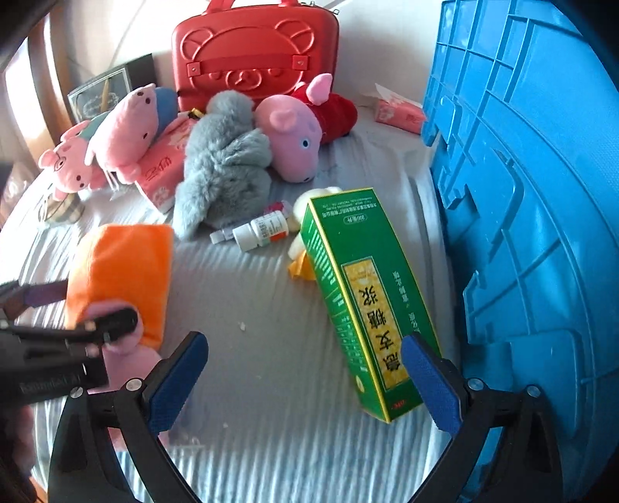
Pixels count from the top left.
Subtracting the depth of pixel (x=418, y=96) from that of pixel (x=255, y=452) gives -0.28 m.
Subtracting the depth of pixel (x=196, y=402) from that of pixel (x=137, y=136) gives 0.03 m.
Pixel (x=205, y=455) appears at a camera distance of 0.13 m.
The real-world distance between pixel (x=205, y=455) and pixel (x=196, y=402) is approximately 0.05 m.
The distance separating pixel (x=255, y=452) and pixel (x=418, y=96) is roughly 0.68 m.
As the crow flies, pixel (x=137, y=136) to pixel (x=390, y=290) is 0.29 m.
